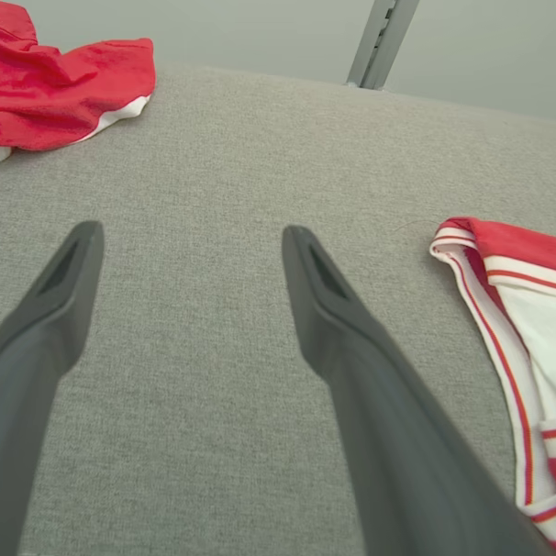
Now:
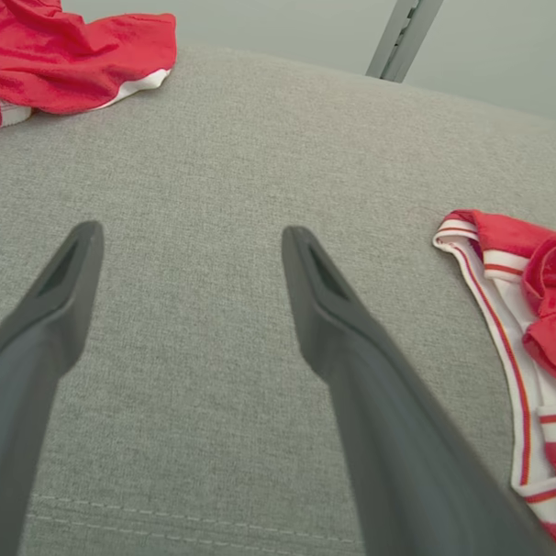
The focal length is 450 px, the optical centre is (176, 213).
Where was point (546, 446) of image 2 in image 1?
[549, 462]
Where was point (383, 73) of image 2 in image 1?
[362, 81]
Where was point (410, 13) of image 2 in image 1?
[387, 15]
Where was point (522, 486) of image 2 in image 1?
[527, 506]
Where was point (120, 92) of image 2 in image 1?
[100, 123]
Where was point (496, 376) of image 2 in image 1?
[494, 393]
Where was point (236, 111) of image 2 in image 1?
[218, 134]
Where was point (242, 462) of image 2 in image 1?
[243, 505]
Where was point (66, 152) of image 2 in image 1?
[48, 190]
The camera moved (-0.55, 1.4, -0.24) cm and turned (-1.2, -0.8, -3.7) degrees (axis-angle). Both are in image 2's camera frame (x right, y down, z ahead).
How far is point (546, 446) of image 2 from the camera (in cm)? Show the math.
Same point in image 1: (549, 462)
Lens distortion: too large to triangulate
Estimated depth ≈ 20.2 cm
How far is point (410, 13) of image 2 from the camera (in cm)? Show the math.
Same point in image 1: (387, 15)
Lens distortion: small
Corrected for the turn = (387, 15) rotated by (1.2, 0.8, 3.7) degrees = (410, 17)
Disparity in y = 17 − 13 = 4 px, too small to triangulate
Estimated depth ≈ 80.5 cm
